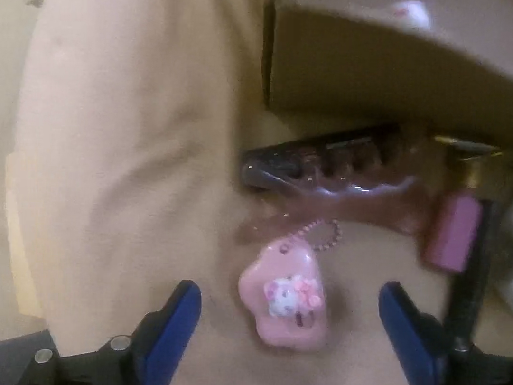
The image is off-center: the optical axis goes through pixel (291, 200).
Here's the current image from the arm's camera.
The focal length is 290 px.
<question>so where's the pink charm relative to the camera? x, y, z please, in cm, axes x right, y down, z forward.</question>
<answer>(-0.4, 3.6, 12.4)</answer>
